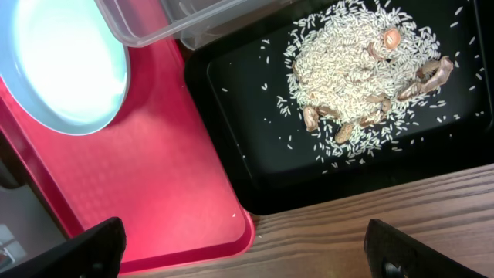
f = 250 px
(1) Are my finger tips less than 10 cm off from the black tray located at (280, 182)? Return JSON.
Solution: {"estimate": false}
